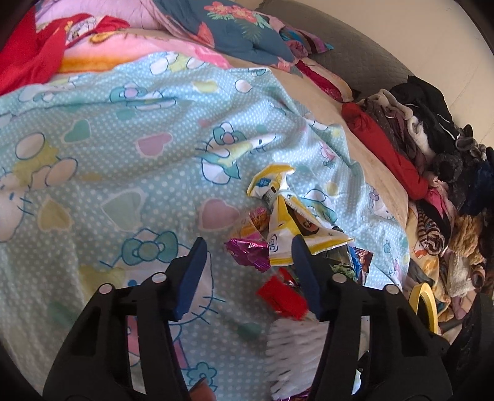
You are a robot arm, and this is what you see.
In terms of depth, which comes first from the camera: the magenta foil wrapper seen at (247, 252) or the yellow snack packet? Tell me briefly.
Going with the magenta foil wrapper.

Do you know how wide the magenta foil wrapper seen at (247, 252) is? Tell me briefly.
2.5cm wide.

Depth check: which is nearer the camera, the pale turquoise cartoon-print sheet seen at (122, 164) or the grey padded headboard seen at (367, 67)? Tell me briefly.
The pale turquoise cartoon-print sheet.

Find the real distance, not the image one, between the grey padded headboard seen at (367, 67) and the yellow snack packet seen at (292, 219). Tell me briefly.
Straight line: 149.7cm.

